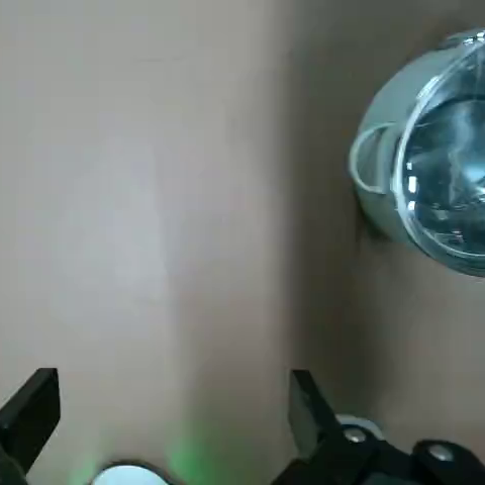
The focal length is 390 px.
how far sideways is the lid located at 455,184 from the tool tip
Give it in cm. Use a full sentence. To be in line with the lid located at 455,184, the fingertips should slide 30.2 centimetres right.
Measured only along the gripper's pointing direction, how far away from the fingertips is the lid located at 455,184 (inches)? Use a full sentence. For the fingertips to be even with the lid located at 455,184, the arm must advance 12.3 inches.
